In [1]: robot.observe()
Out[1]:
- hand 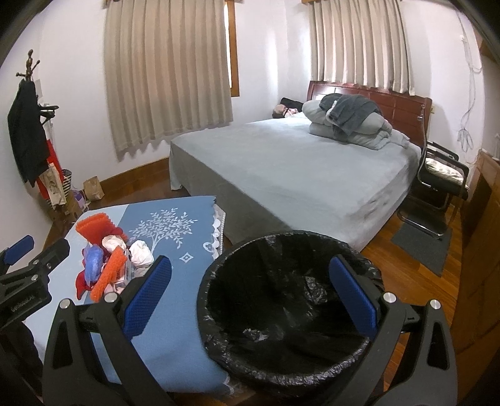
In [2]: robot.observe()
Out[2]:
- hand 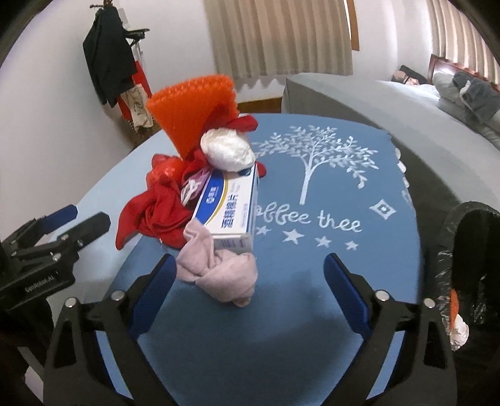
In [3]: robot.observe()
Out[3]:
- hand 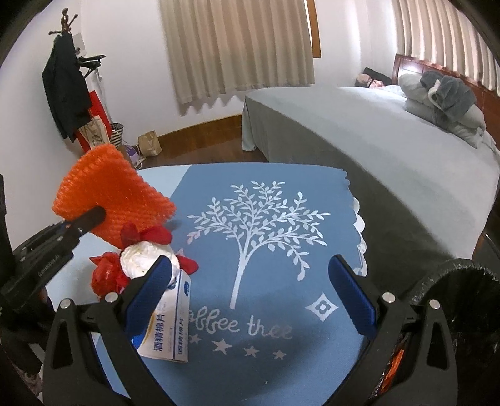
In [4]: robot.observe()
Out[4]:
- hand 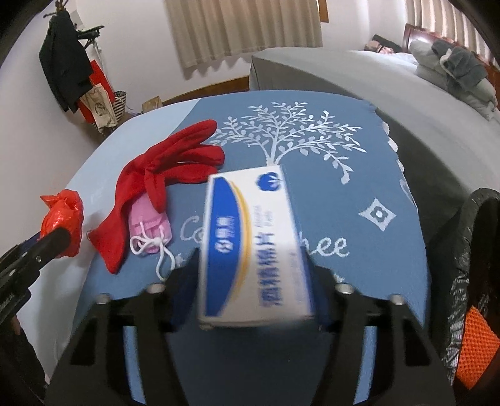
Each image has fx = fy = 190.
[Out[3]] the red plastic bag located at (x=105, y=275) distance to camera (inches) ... 7
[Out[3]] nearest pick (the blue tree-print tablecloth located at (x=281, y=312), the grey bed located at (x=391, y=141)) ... blue tree-print tablecloth
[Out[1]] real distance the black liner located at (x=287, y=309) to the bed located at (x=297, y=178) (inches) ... 21
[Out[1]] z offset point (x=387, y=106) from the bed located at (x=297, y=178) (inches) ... 30
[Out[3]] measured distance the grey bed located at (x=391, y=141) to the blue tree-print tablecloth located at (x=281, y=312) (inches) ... 27
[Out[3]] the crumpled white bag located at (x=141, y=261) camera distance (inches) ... 6
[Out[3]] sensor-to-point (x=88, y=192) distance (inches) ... 5
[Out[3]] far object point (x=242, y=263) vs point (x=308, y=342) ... point (x=242, y=263)
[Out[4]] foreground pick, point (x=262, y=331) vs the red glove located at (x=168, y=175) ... point (x=262, y=331)
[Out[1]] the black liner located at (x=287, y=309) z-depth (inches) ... 16
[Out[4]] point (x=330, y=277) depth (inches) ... 3
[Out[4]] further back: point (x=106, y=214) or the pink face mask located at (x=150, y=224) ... point (x=106, y=214)
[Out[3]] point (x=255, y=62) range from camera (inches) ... 61
